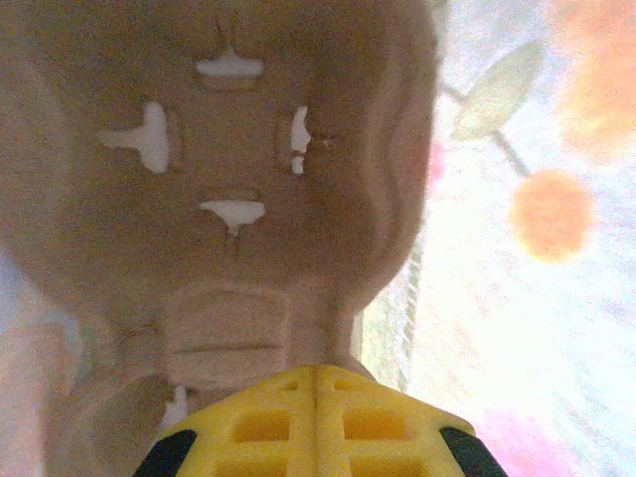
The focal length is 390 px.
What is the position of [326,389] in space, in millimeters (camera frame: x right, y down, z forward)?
(3, 29, 76)

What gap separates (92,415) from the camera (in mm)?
110

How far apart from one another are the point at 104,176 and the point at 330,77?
0.236 ft

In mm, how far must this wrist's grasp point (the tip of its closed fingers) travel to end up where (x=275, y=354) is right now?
19

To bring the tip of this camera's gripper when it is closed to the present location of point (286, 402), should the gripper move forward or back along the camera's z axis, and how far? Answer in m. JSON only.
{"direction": "back", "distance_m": 0.021}

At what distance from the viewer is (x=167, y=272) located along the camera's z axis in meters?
0.107

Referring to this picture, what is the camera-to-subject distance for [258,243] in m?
0.125

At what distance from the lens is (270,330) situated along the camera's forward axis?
0.351ft

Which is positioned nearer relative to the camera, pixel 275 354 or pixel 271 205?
pixel 275 354

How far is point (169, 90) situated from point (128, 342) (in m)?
0.078

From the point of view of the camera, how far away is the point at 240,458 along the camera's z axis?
5.7cm

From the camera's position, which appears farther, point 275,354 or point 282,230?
point 282,230

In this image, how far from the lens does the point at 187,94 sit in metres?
0.125

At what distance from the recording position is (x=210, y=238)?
12.5cm

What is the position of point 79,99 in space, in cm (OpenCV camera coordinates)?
(-5.9, -3.6, 9.8)

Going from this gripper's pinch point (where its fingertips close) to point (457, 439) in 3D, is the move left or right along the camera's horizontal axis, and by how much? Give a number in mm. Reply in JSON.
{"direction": "right", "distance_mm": 21}

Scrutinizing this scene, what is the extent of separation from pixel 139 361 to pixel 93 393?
0.057ft

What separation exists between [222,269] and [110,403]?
0.051 m

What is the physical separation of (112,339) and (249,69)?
0.301ft

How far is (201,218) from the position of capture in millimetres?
133

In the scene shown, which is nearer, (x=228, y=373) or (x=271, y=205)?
(x=228, y=373)

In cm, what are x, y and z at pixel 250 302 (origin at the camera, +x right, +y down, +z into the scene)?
(-1.7, 1.7, 10.5)

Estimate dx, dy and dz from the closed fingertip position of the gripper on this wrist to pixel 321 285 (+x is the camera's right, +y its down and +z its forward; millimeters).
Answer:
(2, -23, 13)

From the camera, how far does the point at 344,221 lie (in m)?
0.119

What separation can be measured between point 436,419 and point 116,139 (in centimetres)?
10.9
